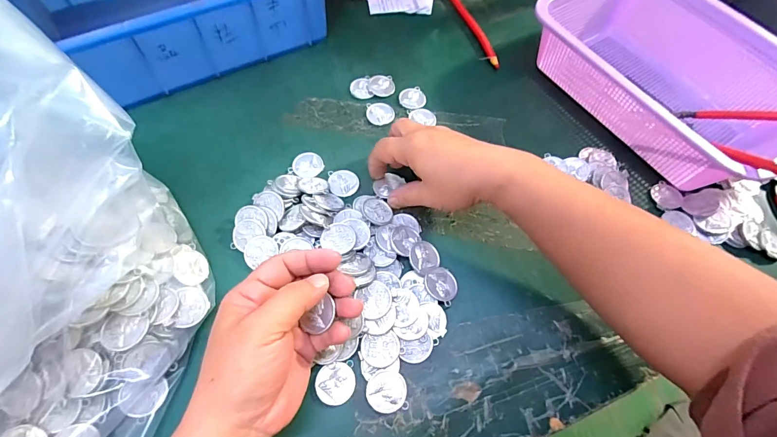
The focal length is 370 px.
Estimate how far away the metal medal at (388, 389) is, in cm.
27.4
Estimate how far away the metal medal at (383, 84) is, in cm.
41.5
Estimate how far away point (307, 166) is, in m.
0.36
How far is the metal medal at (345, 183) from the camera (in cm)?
35.6
